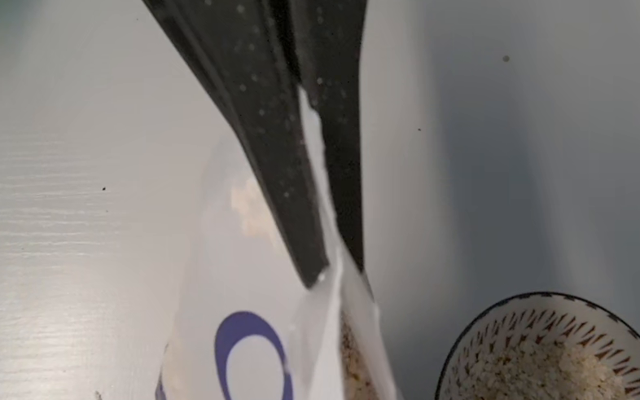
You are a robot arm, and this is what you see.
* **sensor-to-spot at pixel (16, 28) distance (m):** 0.348
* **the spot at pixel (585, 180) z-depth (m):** 0.333
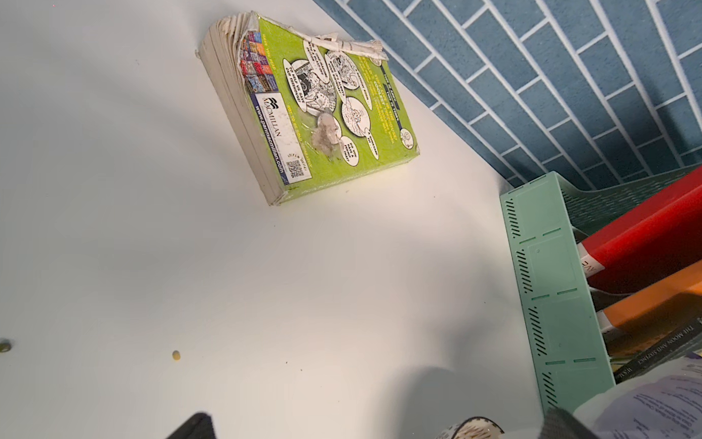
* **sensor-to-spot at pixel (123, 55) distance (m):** 0.239
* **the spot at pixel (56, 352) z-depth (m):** 0.172
